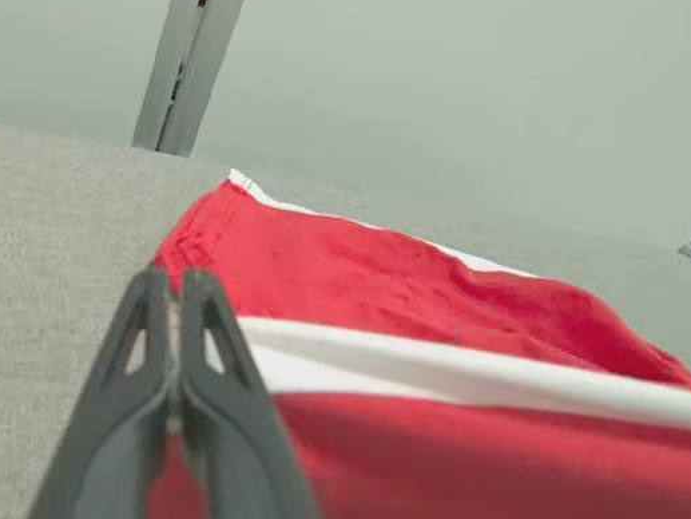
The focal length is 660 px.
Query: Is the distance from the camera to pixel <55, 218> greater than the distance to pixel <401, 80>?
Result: Nope.
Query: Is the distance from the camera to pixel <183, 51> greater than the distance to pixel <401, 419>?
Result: Yep.
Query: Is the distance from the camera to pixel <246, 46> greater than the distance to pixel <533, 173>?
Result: Nope.
